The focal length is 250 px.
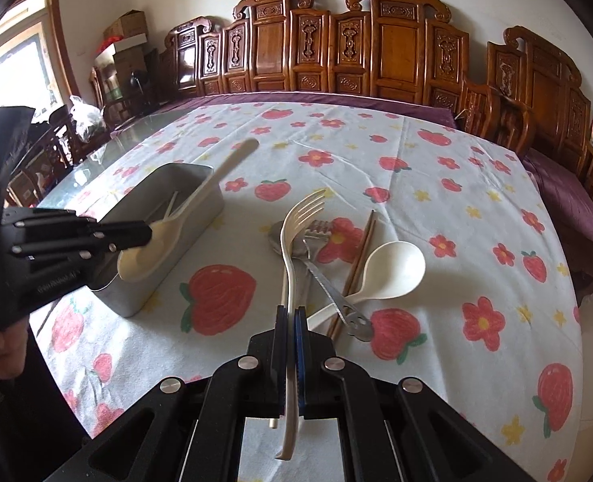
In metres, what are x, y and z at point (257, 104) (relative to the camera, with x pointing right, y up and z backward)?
(-0.114, 0.410, -0.658)

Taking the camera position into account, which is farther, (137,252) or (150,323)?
(150,323)

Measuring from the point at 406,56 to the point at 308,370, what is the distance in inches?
51.49

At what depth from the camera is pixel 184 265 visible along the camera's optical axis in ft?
0.839

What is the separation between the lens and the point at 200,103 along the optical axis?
4.137 ft

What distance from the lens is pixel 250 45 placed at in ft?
3.659

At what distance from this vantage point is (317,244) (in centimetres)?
24.2

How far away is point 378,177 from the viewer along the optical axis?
13.36 inches

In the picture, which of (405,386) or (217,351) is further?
(217,351)

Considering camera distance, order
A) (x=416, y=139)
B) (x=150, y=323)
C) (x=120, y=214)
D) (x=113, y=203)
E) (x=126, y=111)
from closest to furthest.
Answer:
(x=150, y=323) < (x=120, y=214) < (x=113, y=203) < (x=416, y=139) < (x=126, y=111)

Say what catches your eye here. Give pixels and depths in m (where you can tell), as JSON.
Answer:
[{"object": "metal fork", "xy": [317, 236], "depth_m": 0.247}, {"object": "cream plastic fork", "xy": [288, 238]}, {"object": "cream ladle spoon", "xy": [393, 268], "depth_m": 0.221}]

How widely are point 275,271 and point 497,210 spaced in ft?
1.101

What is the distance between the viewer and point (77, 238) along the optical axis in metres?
0.110

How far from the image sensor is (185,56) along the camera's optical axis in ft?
4.267

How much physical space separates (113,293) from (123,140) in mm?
778

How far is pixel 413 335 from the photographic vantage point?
18.3 centimetres

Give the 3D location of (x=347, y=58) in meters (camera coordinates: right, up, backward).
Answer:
(0.260, 0.917, -0.976)

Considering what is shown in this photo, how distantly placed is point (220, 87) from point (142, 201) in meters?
1.429
